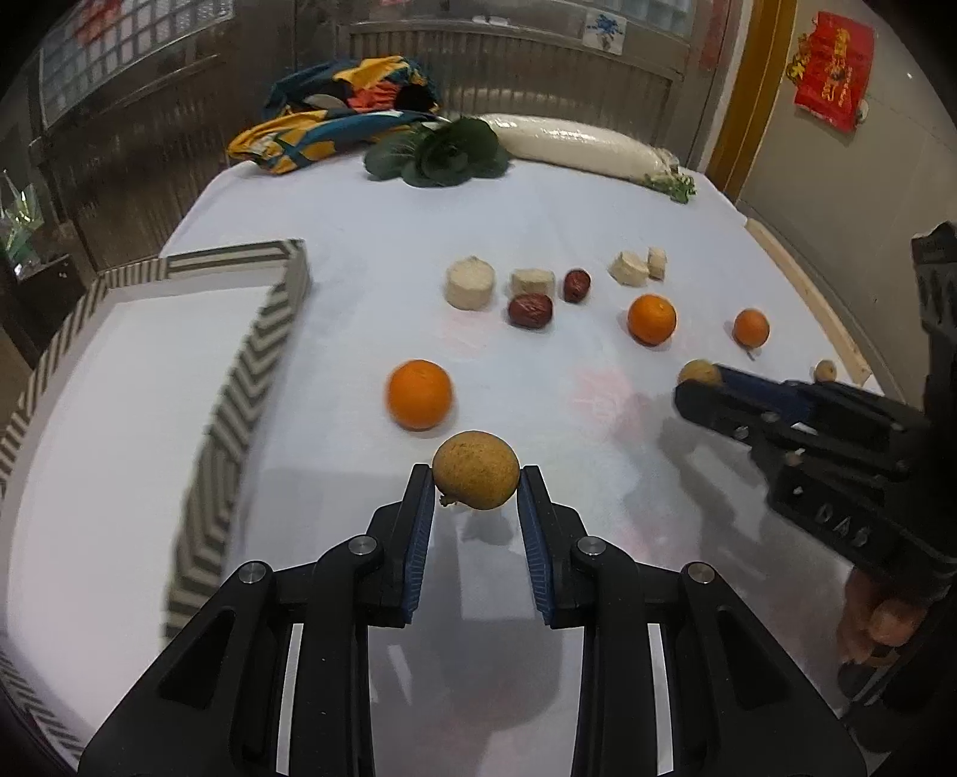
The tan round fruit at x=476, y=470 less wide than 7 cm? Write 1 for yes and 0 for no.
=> 1
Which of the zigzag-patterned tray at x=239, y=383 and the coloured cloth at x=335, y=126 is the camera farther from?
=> the coloured cloth
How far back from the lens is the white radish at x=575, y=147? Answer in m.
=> 0.401 m
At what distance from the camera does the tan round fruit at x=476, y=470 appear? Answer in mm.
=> 109 mm
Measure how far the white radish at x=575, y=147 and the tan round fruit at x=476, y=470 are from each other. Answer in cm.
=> 47.4 cm
